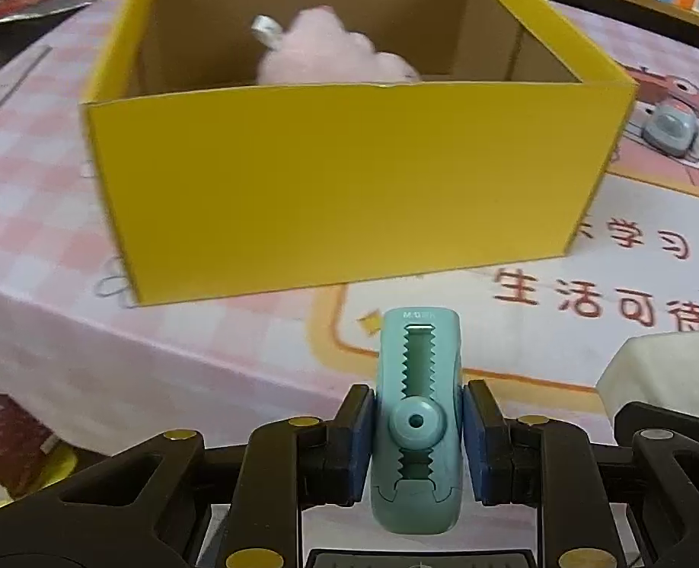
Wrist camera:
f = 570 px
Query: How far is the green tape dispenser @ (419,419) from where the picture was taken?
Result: 14.2 cm, roughly.
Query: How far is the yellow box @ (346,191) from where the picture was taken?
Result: 24.5 cm, roughly.
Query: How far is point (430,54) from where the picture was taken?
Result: 42.7 cm, roughly.
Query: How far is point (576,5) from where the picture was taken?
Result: 63.7 cm, roughly.
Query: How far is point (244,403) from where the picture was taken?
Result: 27.1 cm, roughly.
